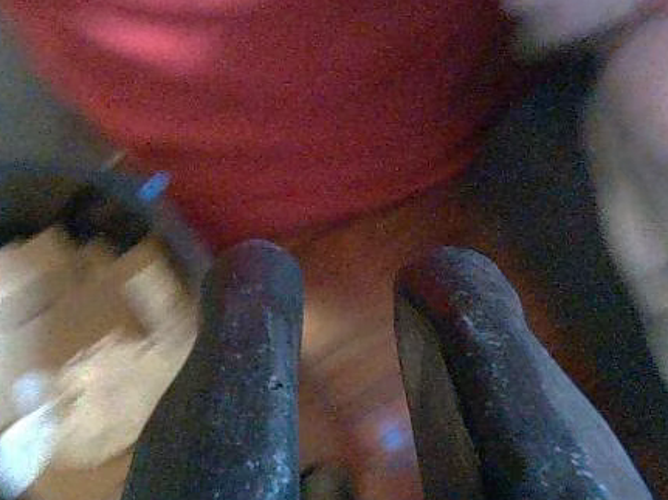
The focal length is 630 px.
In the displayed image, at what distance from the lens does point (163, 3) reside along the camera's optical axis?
1.021 feet

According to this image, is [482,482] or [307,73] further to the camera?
[307,73]

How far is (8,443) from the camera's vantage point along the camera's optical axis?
47.4 cm

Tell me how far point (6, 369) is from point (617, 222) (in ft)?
1.555

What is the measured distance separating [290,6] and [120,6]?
94 mm

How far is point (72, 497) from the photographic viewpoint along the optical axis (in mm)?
455

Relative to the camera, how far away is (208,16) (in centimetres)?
33.3

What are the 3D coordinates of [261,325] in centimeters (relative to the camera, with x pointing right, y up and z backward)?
(-0.9, -0.9, -7.4)

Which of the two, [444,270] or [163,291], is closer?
[444,270]

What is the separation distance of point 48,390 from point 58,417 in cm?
2.3

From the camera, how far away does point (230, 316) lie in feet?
0.248

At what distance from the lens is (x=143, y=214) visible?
0.398m

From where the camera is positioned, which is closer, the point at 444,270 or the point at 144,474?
the point at 144,474

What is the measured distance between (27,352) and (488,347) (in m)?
0.511

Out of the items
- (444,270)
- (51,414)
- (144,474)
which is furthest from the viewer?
(51,414)

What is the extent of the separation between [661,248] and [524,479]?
0.387 m

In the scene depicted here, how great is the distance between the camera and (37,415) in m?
0.485

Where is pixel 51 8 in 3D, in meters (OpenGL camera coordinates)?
(-0.140, 0.120, -0.298)

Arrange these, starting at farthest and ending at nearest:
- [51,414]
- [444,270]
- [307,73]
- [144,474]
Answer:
[51,414]
[307,73]
[444,270]
[144,474]

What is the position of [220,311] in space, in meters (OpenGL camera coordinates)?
(-0.014, -0.008, -0.078)

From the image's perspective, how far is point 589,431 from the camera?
0.062 metres

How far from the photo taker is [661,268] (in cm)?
40.7

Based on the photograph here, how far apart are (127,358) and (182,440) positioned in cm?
47.7
